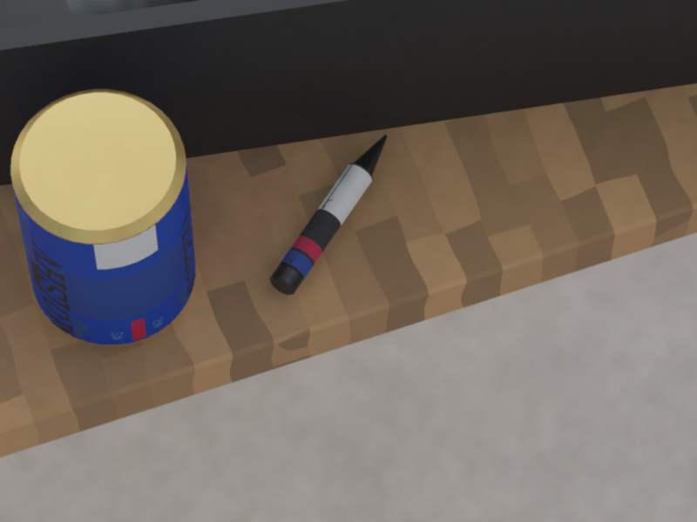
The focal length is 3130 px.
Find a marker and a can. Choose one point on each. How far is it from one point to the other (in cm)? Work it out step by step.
Marker: pixel (326, 221), depth: about 141.6 cm
Can: pixel (105, 216), depth: about 130.7 cm
Difference in the image plane: about 9.1 cm
Depth difference = 141.6 - 130.7 = 10.9 cm
Total distance = sqrt(difference in the image plane^2 + depth difference^2) = sqrt(9.1^2 + 10.9^2) = 14.2 cm
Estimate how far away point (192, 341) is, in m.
1.403
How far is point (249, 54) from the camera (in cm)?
137.0
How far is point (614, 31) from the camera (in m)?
1.407
